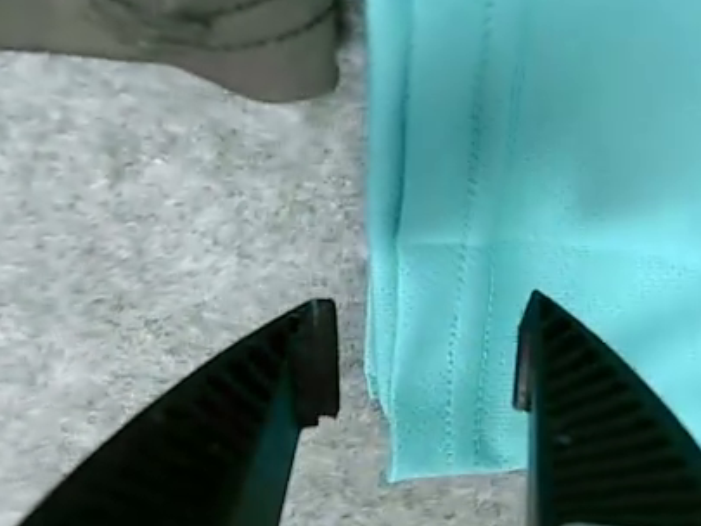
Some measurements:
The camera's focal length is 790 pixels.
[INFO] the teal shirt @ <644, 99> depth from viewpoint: 5.2 inches
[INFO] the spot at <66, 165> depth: 5.3 inches
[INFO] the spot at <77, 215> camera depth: 5.6 inches
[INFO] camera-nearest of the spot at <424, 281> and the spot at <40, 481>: the spot at <424, 281>
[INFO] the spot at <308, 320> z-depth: 5.0 inches
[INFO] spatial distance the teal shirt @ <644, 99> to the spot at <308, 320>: 2.7 inches
